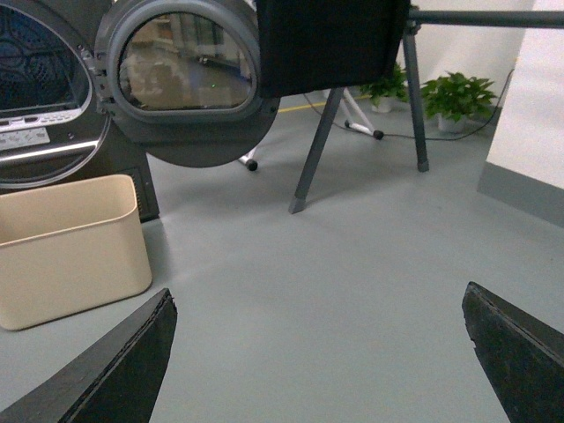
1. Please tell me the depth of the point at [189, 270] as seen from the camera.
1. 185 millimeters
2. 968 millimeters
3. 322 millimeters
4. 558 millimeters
2
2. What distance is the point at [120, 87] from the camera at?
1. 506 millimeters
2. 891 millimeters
2
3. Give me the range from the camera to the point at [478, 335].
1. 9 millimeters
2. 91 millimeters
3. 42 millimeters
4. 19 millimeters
2
